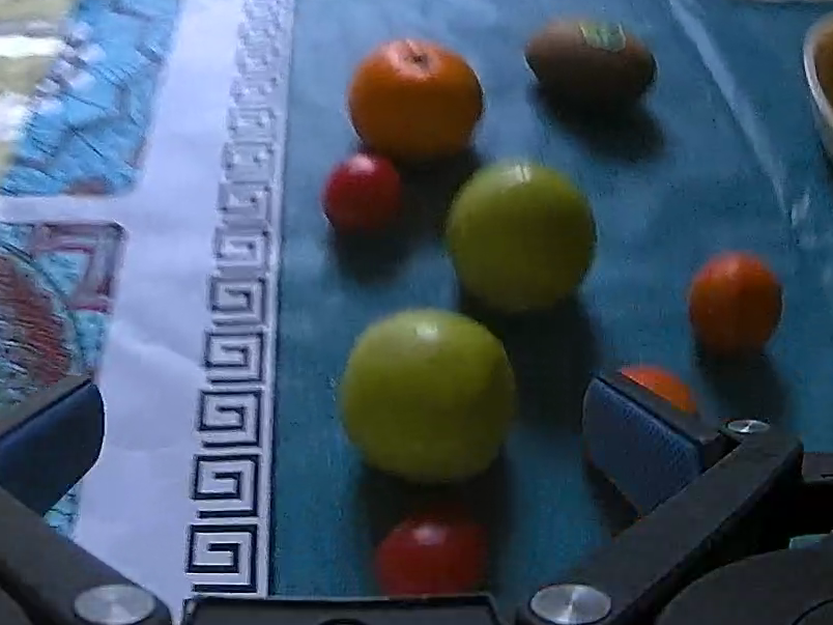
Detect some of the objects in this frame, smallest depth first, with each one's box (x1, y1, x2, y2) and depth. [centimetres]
red tomato: [375, 513, 488, 598], 20.1 cm
green apple: [339, 309, 516, 484], 21.4 cm
orange fruit: [688, 253, 783, 356], 25.4 cm
green apple: [447, 161, 597, 313], 25.8 cm
red tomato: [322, 153, 403, 232], 30.1 cm
orange fruit: [348, 39, 484, 162], 31.6 cm

